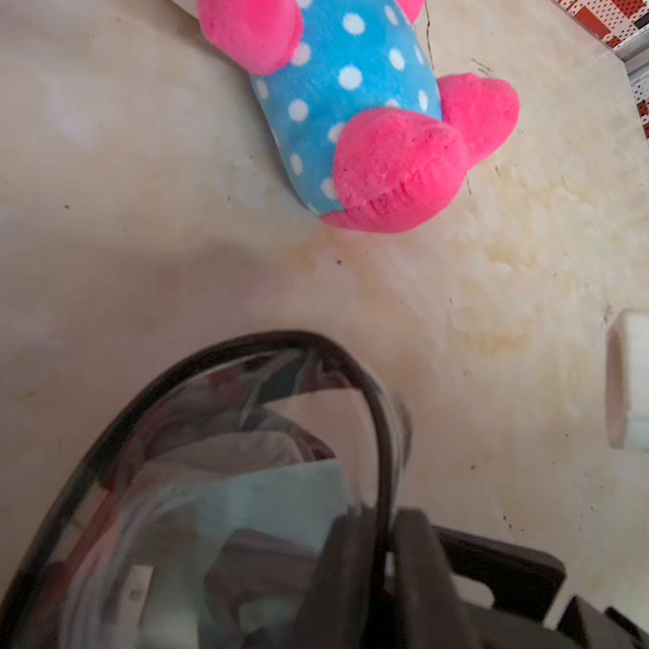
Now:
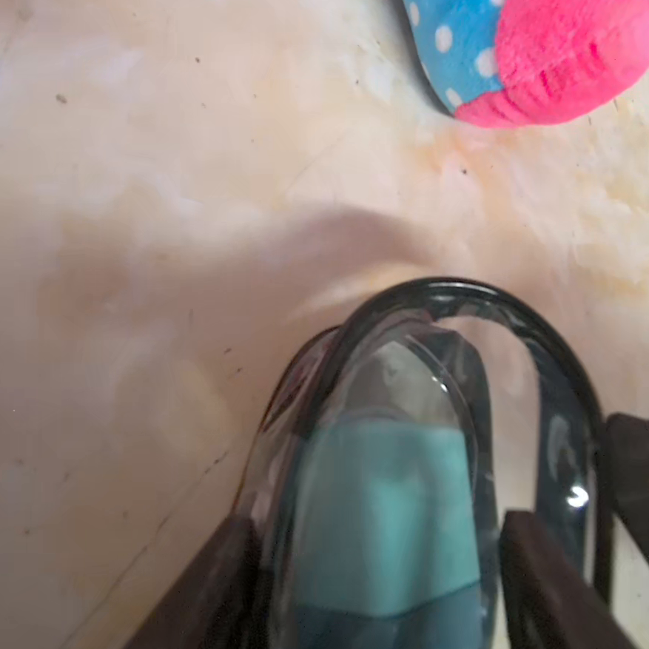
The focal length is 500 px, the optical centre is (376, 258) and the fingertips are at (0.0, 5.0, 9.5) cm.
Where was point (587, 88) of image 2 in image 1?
[405, 213]
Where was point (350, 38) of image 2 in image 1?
[222, 158]
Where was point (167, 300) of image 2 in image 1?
[36, 434]
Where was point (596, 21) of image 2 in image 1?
[402, 166]
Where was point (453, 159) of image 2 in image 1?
[327, 252]
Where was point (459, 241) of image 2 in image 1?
[333, 328]
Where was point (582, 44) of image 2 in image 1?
[394, 182]
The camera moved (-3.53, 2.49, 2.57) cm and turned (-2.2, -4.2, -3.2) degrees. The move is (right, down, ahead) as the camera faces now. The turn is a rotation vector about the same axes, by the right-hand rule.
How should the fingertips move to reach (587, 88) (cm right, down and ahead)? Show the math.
Same point in image 1: (405, 213)
Lens distortion: small
With the camera's turn undone = (405, 213) rotated by (2.2, 4.2, 3.2) degrees = (445, 196)
Disparity in x = 445 - 587 = -142 px
Pixels from centre = 445 - 376 = 69 px
Depth = (focal length × move right - pixels from centre × move ahead) / disparity = (500 × (-3.53) - 69 × 2.57) / (-142) = (-1765 - 177.33) / (-142) = -1942.33 / (-142) = 13.7 cm
Right of the camera ≈ 5.8 cm
Down from the camera ≈ -4.4 cm
Offset = (right, down, depth) - fingertips = (5.8, -4.4, 13.7) - (0.0, 5.0, 9.5) = (5.8, -9.4, 4.2) cm
Between the fingers? no
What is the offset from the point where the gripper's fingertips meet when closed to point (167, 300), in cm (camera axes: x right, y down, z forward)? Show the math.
Same point in image 1: (36, 434)
Lens distortion: small, but non-square pixels can throw off triangulation
Depth by eye ≈ 11.8 cm
Right of the camera = (x - centre x) × depth / focal length = (167 - 376) × 11.8 / 500 = -4.9 cm
Down from the camera = (y - centre y) × depth / focal length = (300 - 258) × 11.8 / 500 = 1.0 cm
Offset = (right, down, depth) - fingertips = (-4.9, 1.0, 11.8) - (0.0, 5.0, 9.5) = (-4.9, -4.0, 2.3) cm
Between the fingers? no
